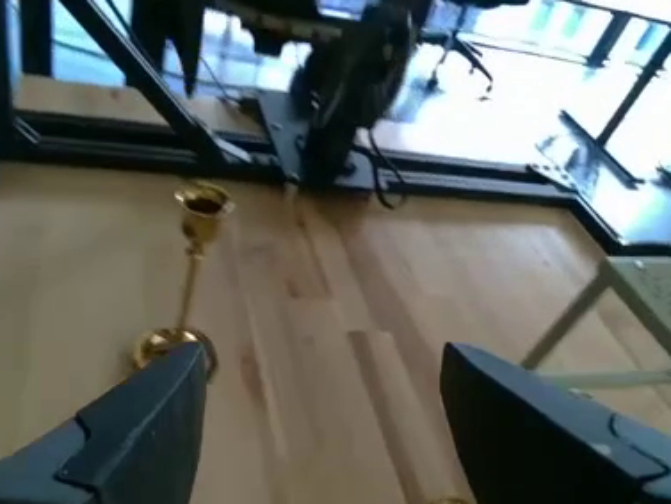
Along where the gripper points, the separation between its tips and the brass holder at (203, 198) is 25.1 cm.
The horizontal offset in the image from the tool tip to the brass holder at (203, 198) is 5.9 cm left.
